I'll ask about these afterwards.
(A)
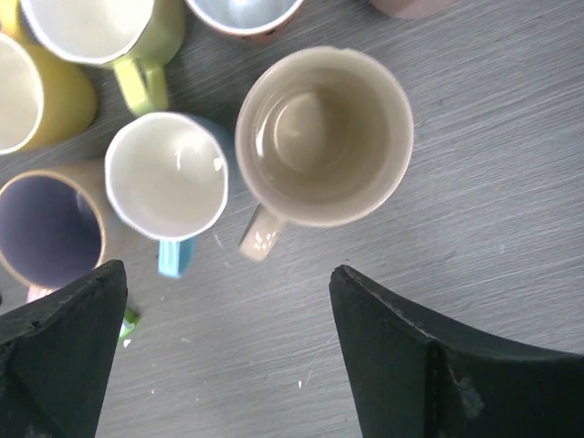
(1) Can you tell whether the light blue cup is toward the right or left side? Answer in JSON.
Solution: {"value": "left"}
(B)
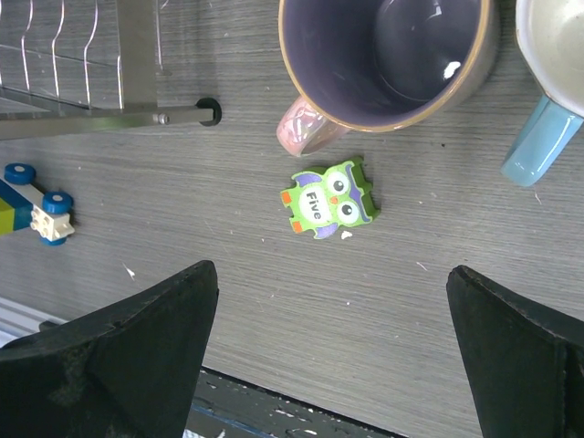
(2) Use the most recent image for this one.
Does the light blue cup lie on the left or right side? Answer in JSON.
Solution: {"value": "right"}
